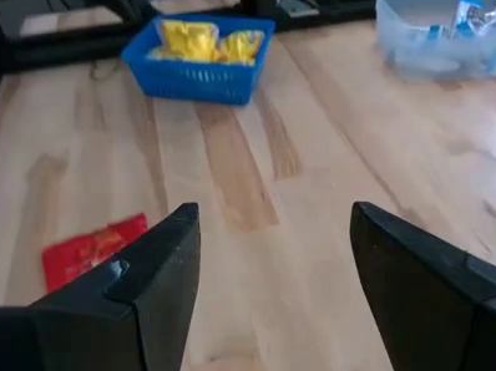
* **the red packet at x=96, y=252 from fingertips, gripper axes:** 127 mm left; 122 mm down; 168 mm forward
